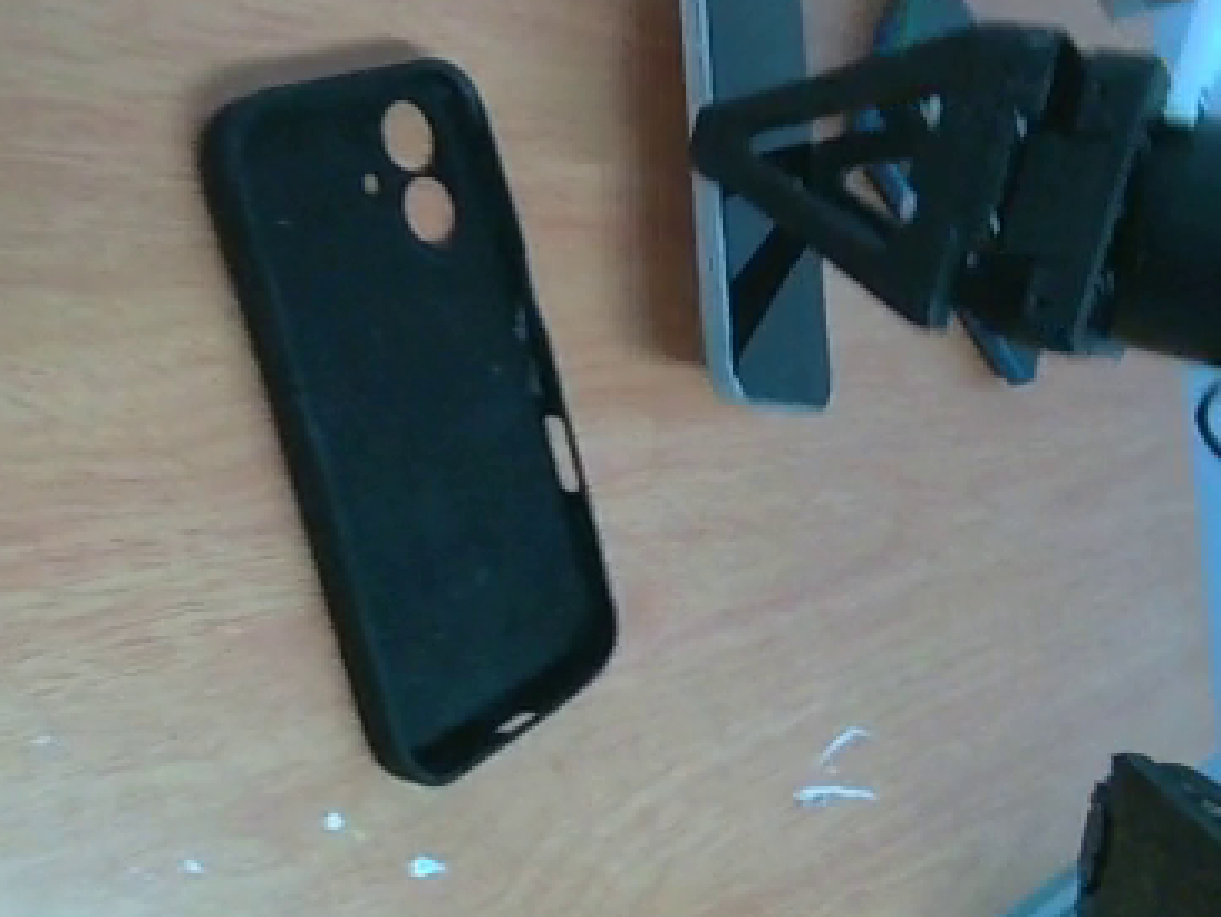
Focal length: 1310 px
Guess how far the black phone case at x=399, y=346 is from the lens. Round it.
approximately 29 centimeters

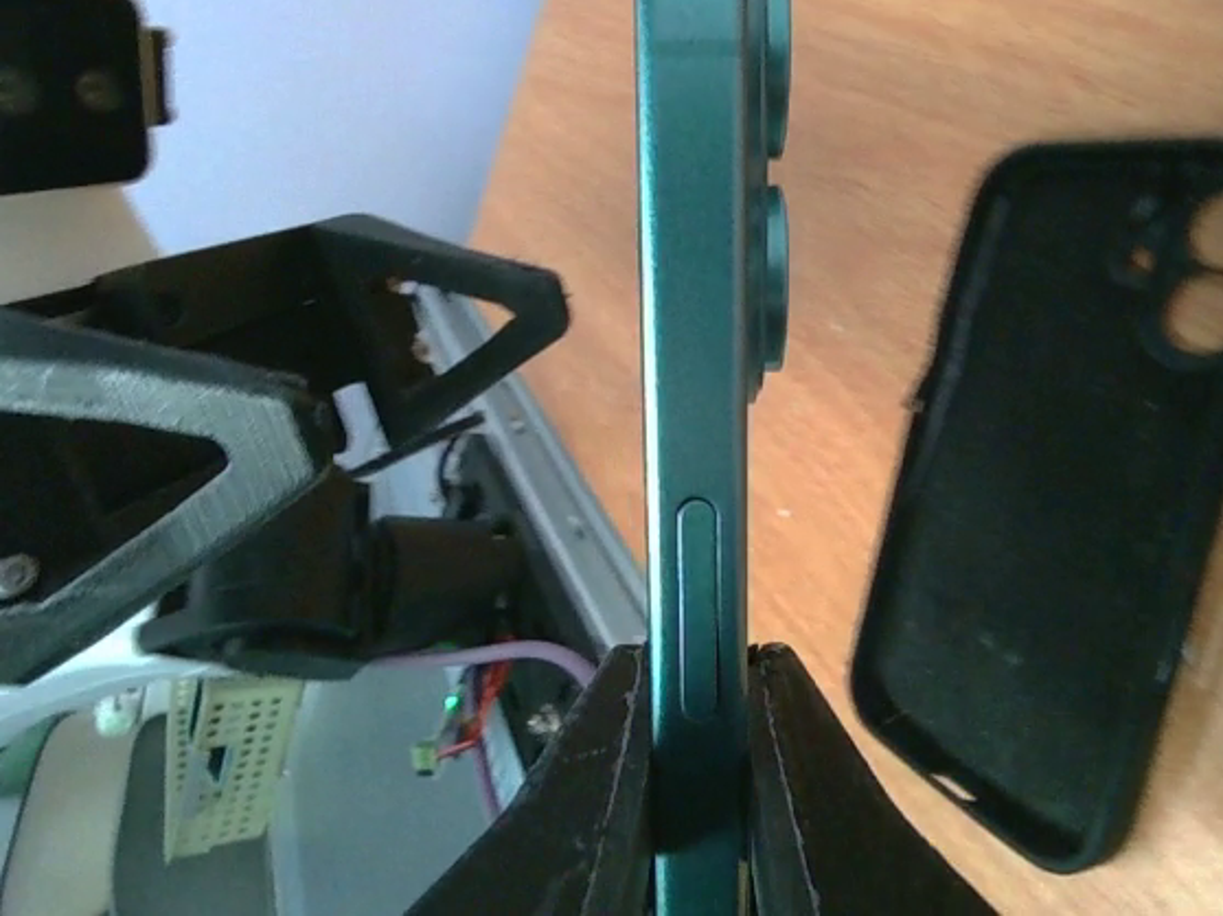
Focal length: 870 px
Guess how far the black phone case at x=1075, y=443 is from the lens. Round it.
approximately 19 centimeters

